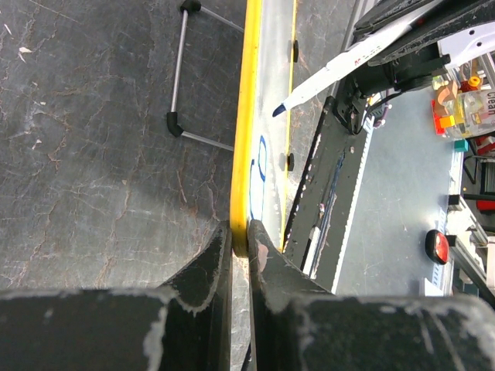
<question>The marker sideways from the fingers: how far? In inches, please.</question>
<answer>Right 2.3 inches</answer>
<question>Forward distance along the tool axis, fingertips to the marker? In inches, please.</question>
<answer>Around 2.7 inches</answer>
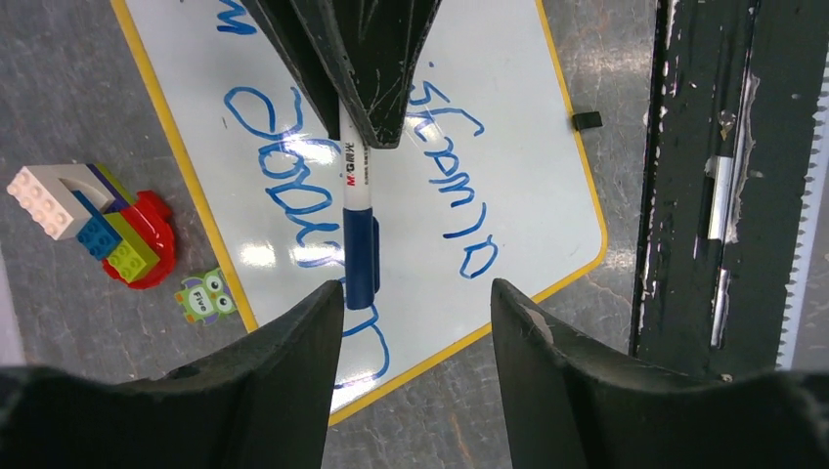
<question>The glossy whiteboard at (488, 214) sideways from the fingers: how far? In inches, please.</question>
<answer>Right 1.9 inches</answer>
<question>Forward distance along the tool axis, fingertips to the marker at (361, 229)? In inches, please.</question>
<answer>Around 0.7 inches</answer>
